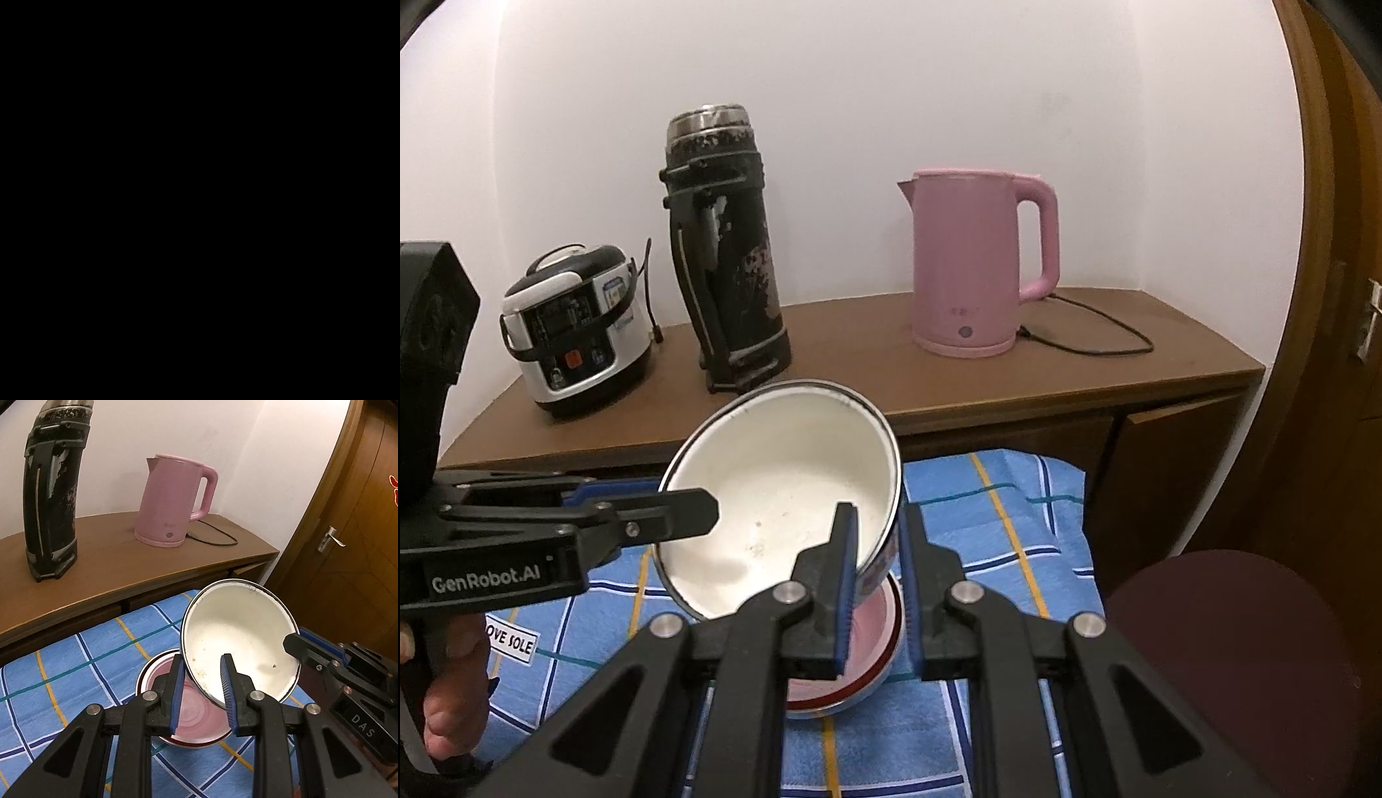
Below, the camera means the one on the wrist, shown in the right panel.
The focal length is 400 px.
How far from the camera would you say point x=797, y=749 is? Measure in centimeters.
15.9
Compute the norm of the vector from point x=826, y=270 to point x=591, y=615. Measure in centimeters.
59.5
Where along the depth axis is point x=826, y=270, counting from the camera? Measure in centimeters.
64.9
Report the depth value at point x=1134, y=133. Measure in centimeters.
55.1
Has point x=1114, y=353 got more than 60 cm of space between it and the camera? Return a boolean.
False
